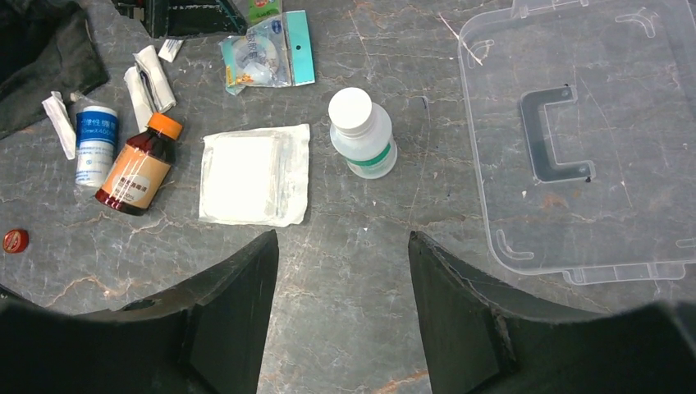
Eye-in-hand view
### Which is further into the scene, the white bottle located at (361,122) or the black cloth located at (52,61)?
black cloth

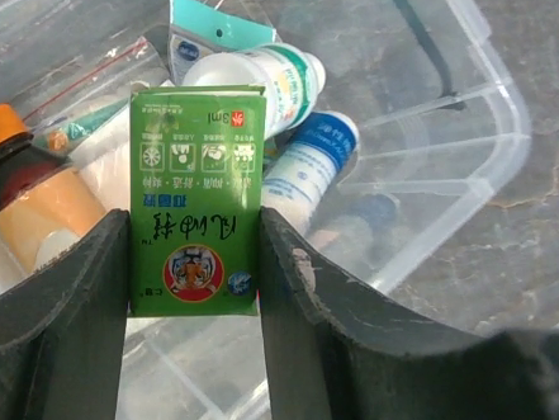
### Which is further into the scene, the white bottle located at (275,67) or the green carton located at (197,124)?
white bottle

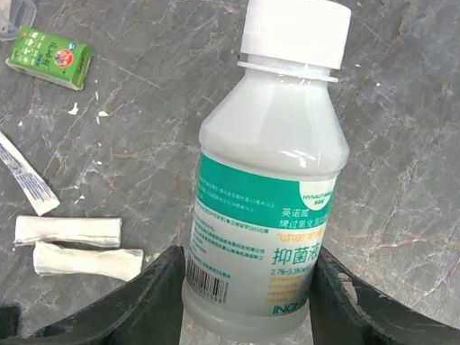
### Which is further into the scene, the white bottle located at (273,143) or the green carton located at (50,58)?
green carton

